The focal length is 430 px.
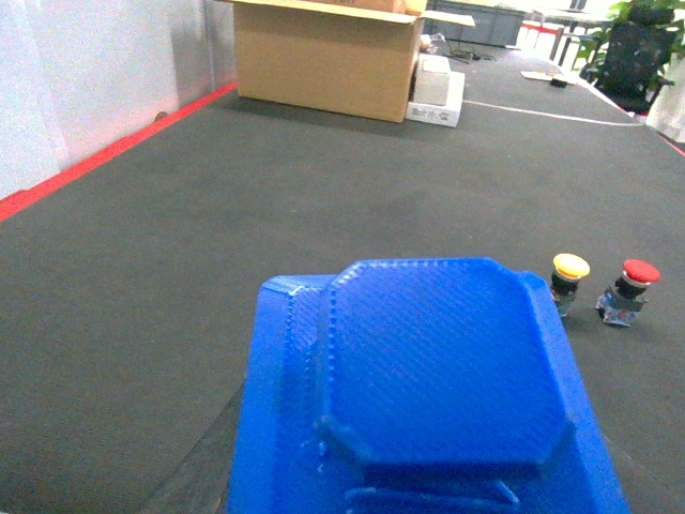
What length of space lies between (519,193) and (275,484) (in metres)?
0.877

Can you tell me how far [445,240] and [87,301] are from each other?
1.600 feet

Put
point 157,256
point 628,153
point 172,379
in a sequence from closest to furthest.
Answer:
1. point 172,379
2. point 157,256
3. point 628,153

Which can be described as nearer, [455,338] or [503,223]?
[455,338]

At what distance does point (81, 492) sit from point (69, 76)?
0.715 metres

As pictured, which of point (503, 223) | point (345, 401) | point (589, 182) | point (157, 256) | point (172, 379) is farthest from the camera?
point (589, 182)

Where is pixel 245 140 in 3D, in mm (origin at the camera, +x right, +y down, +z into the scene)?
(-230, -273, 934)

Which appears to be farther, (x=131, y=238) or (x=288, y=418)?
(x=131, y=238)

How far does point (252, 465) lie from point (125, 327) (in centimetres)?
45.2

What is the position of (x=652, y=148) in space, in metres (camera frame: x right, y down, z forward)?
(0.833, -0.331, 1.195)

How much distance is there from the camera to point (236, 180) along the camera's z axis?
2.533 ft

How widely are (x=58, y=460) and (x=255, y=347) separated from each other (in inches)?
14.44

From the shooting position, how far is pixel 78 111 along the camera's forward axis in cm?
77.9

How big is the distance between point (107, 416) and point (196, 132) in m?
0.728

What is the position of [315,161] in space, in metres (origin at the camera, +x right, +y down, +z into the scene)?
(-0.075, -0.215, 0.876)

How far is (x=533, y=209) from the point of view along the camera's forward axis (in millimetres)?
798

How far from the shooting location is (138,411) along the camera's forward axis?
0.379 m

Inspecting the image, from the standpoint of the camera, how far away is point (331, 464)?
0.208ft

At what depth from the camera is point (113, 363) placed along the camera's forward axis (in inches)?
16.48

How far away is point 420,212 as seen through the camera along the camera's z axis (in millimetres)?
741

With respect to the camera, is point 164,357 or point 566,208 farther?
point 566,208

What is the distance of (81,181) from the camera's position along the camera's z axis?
719 mm

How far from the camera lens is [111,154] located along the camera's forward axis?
2.707 ft
